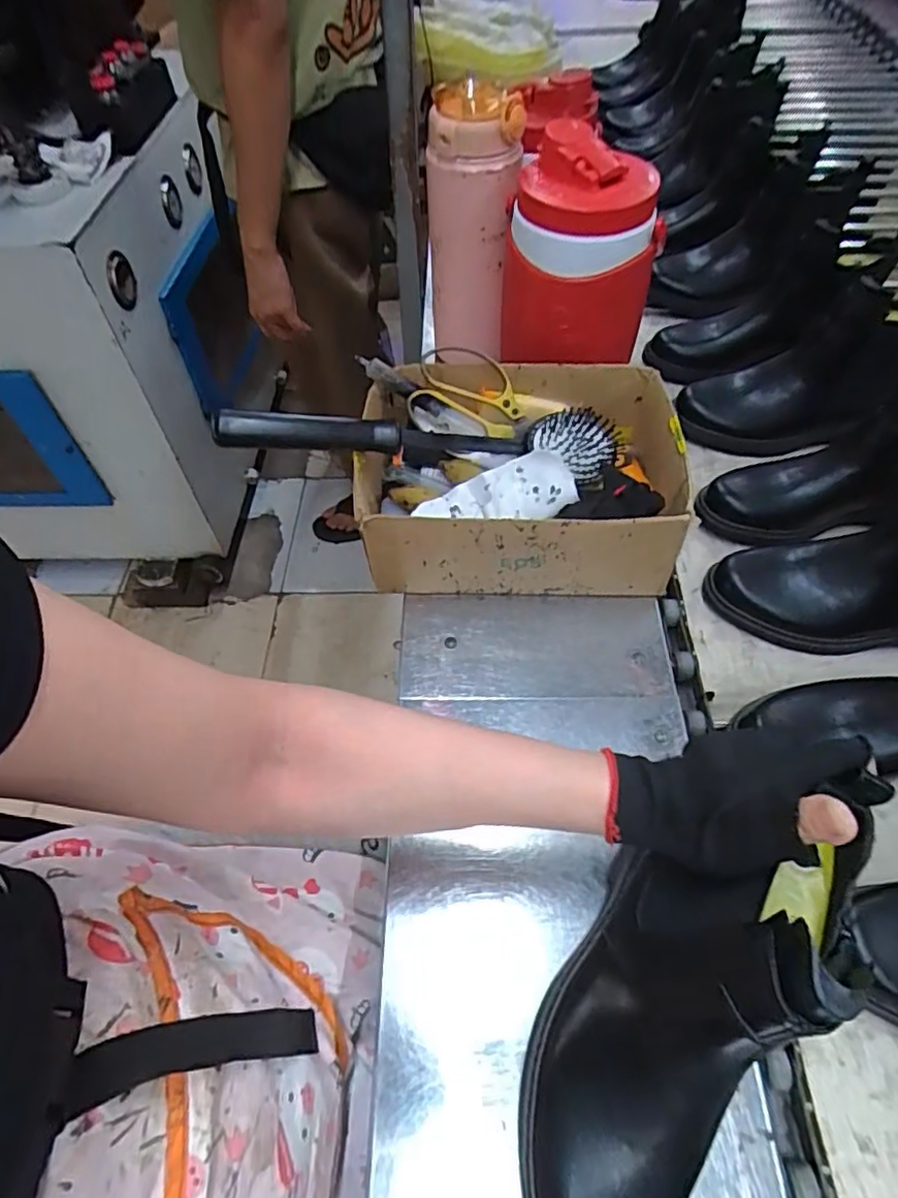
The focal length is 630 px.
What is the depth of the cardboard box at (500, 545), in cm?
59.3
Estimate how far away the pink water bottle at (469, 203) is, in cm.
68.2
